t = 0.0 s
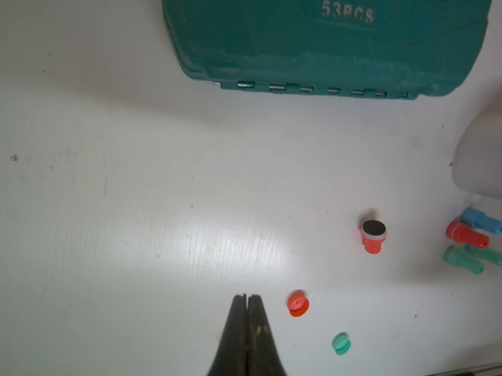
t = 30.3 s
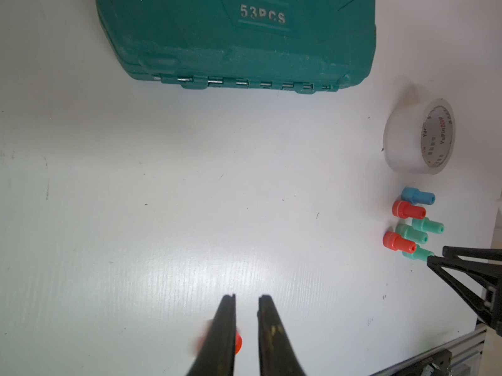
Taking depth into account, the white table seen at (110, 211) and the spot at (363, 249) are 336 mm apart.
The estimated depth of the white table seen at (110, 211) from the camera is 178 mm.
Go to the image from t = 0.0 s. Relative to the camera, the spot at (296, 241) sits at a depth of 236 mm.
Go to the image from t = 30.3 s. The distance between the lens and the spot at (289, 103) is 242 mm.
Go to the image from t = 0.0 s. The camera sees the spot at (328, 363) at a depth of 312 mm.
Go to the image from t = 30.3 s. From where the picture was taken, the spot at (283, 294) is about 268 mm away.
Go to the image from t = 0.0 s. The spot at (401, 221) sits 277 mm from the camera.
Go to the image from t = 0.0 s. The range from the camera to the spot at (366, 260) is 277 mm.
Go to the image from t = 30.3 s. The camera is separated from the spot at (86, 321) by 179 mm.
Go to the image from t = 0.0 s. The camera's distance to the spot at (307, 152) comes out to 212 mm.
